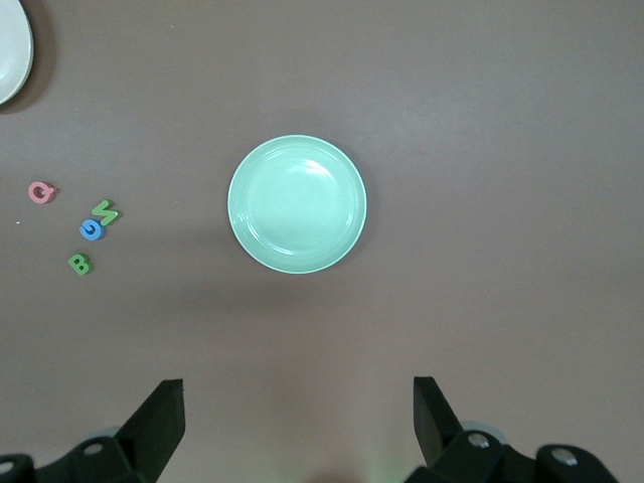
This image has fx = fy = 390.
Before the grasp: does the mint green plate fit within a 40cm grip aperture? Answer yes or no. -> yes
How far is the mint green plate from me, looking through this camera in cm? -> ~57.5cm
